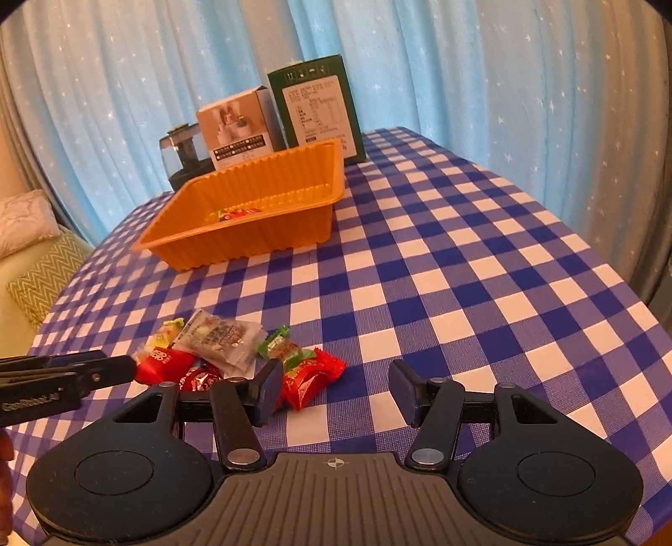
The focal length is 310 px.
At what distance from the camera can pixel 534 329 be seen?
20.0cm

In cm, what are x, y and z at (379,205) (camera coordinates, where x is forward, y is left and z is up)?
(39.6, -6.0, 11.1)

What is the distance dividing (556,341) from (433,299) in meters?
0.107

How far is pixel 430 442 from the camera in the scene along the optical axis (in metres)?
0.062

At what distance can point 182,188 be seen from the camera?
46.1 cm

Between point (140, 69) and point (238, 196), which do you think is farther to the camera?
point (140, 69)

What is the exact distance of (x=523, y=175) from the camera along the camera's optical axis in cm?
74.9

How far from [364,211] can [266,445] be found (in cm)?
30.2

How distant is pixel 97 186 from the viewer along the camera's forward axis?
1033 millimetres

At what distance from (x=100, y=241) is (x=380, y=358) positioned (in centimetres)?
157.7

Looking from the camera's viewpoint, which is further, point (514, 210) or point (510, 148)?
point (510, 148)

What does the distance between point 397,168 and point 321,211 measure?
8.75 inches

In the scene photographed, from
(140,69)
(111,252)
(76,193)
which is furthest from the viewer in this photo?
(76,193)

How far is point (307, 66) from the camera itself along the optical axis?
42.0cm

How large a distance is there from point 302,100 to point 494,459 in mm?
541

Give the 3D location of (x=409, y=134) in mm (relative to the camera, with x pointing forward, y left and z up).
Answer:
(639, -172, 355)

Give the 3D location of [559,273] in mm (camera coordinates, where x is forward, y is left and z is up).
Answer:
(231, -204, 15)

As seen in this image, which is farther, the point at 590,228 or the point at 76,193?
the point at 76,193

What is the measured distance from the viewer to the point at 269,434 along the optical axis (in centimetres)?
19.2

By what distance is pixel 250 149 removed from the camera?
1.884ft

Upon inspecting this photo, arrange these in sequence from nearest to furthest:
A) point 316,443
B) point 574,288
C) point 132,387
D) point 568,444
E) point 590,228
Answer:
point 568,444 < point 316,443 < point 574,288 < point 132,387 < point 590,228

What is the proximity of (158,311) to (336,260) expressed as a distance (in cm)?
22.1

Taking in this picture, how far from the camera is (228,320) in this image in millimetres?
260
